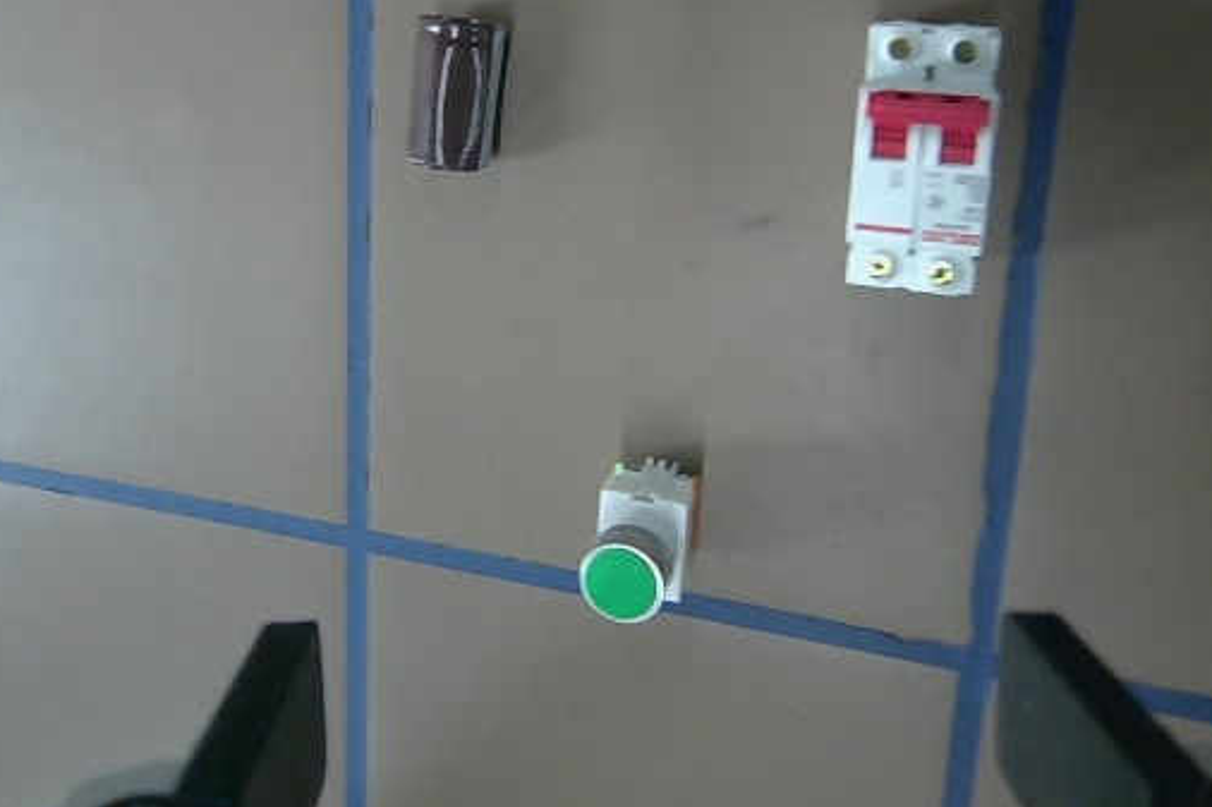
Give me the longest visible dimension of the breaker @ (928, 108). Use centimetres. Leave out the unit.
7.5
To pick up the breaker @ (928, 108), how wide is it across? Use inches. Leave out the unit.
1.4
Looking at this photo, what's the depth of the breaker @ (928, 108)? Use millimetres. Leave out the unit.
292
